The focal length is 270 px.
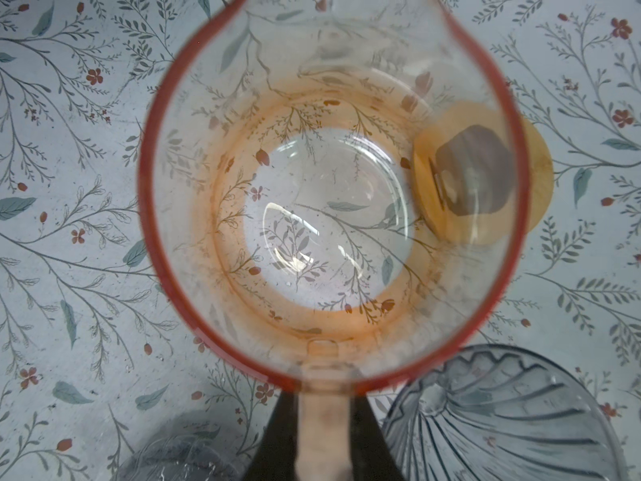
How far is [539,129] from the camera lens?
217 millimetres

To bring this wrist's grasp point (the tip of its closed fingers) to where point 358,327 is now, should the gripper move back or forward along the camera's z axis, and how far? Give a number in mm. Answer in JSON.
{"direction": "forward", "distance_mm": 111}

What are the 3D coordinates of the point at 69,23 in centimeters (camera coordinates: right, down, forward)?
(-22.0, -18.0, 23.6)

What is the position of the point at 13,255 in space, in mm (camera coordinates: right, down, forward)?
(-244, 11, 218)

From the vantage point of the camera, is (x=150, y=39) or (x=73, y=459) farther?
(x=150, y=39)

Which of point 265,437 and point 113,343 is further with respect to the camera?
point 113,343

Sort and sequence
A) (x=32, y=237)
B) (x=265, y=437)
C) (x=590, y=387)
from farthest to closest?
(x=32, y=237), (x=590, y=387), (x=265, y=437)

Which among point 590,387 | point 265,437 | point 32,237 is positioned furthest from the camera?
point 32,237

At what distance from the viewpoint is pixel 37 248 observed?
8.59 inches

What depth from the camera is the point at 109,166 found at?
0.223m

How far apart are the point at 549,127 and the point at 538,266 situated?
0.108 metres

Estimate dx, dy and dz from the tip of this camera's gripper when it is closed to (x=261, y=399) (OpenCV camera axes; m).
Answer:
(-0.044, 0.062, 0.108)

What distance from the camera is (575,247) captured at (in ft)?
0.681

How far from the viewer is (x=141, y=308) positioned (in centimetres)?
21.2

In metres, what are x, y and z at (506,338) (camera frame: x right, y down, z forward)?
(0.141, 0.069, 0.203)

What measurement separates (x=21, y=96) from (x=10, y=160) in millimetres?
53

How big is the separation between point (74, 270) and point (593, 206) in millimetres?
413

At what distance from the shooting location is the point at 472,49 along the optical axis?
22.4 centimetres

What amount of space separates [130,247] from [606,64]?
1.370 ft

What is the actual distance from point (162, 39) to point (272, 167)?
146mm

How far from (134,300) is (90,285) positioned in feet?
0.122

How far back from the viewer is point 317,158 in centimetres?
21.9

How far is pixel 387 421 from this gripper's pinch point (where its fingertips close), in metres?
0.136

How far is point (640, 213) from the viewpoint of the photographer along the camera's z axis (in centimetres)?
20.8

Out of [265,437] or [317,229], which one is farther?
[317,229]

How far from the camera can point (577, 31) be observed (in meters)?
0.224

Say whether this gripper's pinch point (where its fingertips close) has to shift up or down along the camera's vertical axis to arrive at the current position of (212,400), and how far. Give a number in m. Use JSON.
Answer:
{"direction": "down", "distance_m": 0.062}
